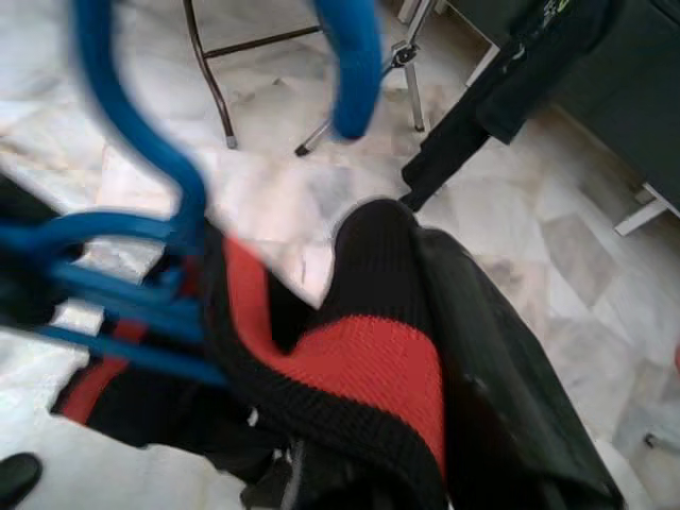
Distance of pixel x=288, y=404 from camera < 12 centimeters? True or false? True
